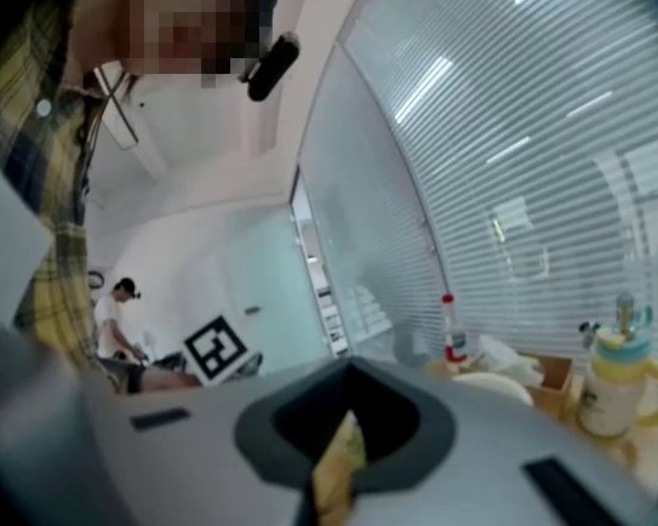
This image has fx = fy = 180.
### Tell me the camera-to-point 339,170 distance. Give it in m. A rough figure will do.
approx. 1.0 meters

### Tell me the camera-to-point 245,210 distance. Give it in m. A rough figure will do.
approx. 2.5 meters

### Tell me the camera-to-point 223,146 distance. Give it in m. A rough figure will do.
approx. 2.5 meters

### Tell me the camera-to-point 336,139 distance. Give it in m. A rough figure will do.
approx. 1.0 meters

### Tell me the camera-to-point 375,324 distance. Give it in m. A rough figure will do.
approx. 1.0 meters

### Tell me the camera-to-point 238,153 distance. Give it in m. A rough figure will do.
approx. 2.7 meters

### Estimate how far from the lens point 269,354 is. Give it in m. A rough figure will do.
approx. 2.1 meters

